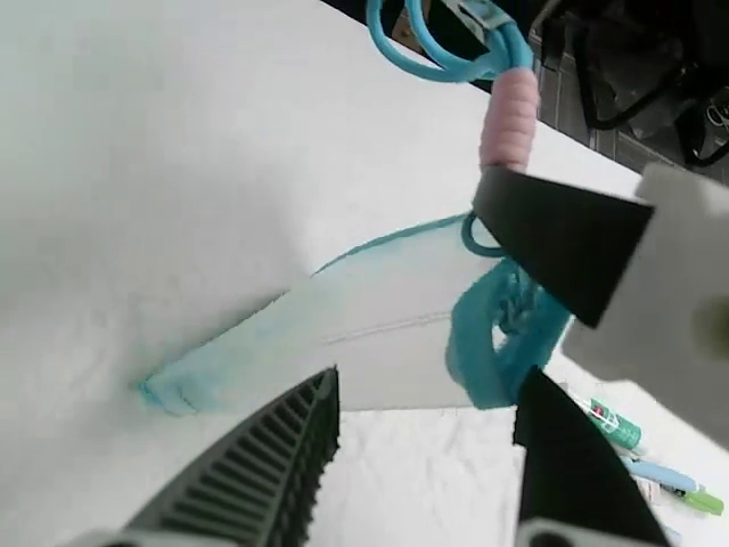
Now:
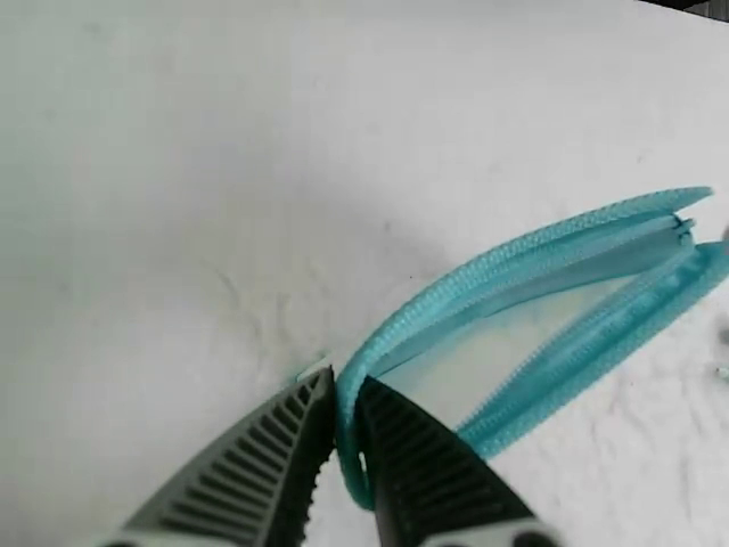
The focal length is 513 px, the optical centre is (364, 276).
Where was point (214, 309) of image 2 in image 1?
[52, 321]
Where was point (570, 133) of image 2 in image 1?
[432, 213]
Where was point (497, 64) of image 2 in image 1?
[378, 143]
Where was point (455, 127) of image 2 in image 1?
[335, 187]
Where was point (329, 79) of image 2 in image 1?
[223, 120]
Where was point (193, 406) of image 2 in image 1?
[3, 425]
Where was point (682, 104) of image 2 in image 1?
hidden
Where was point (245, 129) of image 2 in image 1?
[127, 147]
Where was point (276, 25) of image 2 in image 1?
[178, 61]
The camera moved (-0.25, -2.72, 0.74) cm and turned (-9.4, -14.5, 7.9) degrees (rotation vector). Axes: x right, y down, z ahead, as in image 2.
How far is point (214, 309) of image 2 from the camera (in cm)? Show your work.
In image 1: (52, 321)
Lens distortion: small
Corrected for the turn = (52, 321) rotated by (9.4, 14.5, -7.9) degrees = (213, 266)
Parallax in y = 266 - 309 = -43 px
Pixels from centre = 266 - 276 = -10 px
Depth = (focal length * move down - pixels from centre * move ahead) / parallax = (513 * (-2.72) - (-10) * 0.74) / (-43) = (-1395.36 - (-7.4)) / (-43) = -1387.96 / (-43) = 32.3 cm
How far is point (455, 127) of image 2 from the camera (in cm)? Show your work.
In image 1: (335, 187)
Lens distortion: small
Corrected for the turn = (335, 187) rotated by (9.4, 14.5, -7.9) degrees = (449, 91)
Parallax in y = 91 - 127 = -36 px
Pixels from centre = 91 - 276 = -185 px
Depth = (focal length * move down - pixels from centre * move ahead) / parallax = (513 * (-2.72) - (-185) * 0.74) / (-36) = (-1395.36 - (-136.9)) / (-36) = -1258.46 / (-36) = 35.0 cm
